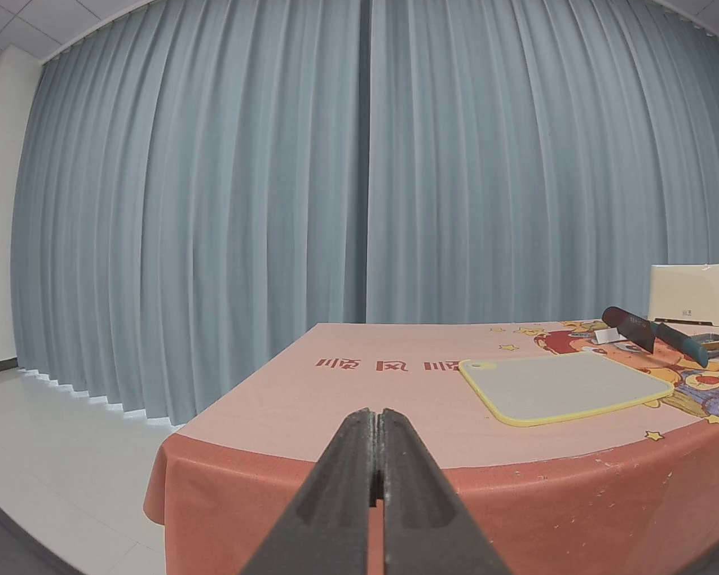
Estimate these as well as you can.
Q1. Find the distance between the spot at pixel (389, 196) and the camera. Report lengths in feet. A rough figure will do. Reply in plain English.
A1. As far as I can tell, the spot at pixel (389, 196) is 4 ft from the camera.

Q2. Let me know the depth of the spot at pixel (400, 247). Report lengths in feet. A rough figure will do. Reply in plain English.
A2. The distance from the camera to the spot at pixel (400, 247) is 4 ft.

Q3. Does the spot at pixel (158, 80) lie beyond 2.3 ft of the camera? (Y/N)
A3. Y.

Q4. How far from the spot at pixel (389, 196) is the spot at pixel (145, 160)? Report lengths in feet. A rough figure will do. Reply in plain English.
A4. The real-world distance between the spot at pixel (145, 160) and the spot at pixel (389, 196) is approximately 4 ft.

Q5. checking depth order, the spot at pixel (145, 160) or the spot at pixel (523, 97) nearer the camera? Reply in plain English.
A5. In the depth comparison of the spot at pixel (145, 160) and the spot at pixel (523, 97), the closer one is the spot at pixel (523, 97).

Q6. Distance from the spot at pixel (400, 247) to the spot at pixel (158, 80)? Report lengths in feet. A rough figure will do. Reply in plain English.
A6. The 3D distance between the spot at pixel (158, 80) and the spot at pixel (400, 247) comes to 6 ft.

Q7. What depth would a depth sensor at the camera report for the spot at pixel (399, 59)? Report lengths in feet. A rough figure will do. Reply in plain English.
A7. The spot at pixel (399, 59) has a depth from the camera of 4 ft.

